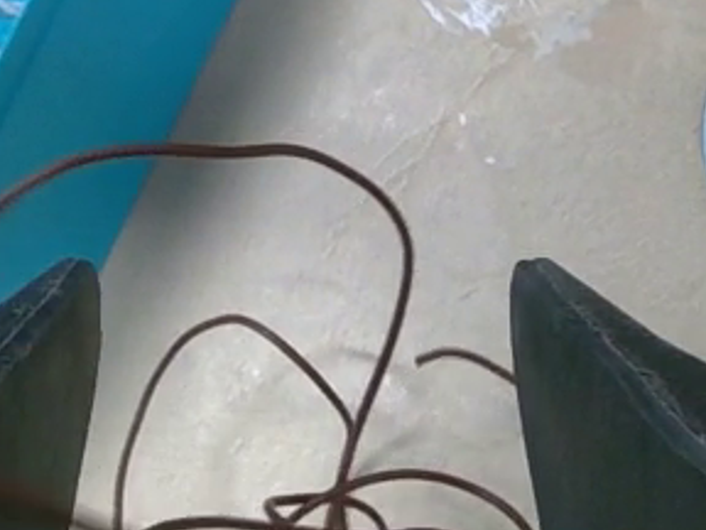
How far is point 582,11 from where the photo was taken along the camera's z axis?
23.4 centimetres

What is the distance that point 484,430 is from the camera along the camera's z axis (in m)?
0.224

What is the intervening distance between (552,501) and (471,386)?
10.1 centimetres

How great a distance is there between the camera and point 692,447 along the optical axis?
0.084m

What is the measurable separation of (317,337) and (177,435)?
4.2 centimetres

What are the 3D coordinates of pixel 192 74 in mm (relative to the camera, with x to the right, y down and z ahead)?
(-42, -49, 272)

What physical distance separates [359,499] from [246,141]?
3.57 inches

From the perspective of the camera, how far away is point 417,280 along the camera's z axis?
9.33 inches

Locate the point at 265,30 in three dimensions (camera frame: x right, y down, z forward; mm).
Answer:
(-22, -60, 268)

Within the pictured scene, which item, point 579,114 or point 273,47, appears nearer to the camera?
point 579,114

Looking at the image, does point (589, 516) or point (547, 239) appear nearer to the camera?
point (589, 516)

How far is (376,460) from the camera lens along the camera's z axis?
232mm

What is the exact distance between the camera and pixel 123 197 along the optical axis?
26.9 cm

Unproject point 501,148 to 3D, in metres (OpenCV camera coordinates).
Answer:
(0.033, -0.026, 0.235)

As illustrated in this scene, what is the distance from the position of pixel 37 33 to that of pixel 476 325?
11.4cm

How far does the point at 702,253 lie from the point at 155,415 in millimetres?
130

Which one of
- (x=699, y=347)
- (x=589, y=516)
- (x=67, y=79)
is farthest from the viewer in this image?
(x=67, y=79)

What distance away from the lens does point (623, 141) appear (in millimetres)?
224

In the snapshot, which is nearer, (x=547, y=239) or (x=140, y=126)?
(x=547, y=239)

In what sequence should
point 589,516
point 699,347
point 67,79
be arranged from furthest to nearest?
1. point 67,79
2. point 699,347
3. point 589,516

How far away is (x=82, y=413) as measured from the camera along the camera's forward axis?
0.138m

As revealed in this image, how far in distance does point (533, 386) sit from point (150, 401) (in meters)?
0.144

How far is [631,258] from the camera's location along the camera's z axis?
219 mm
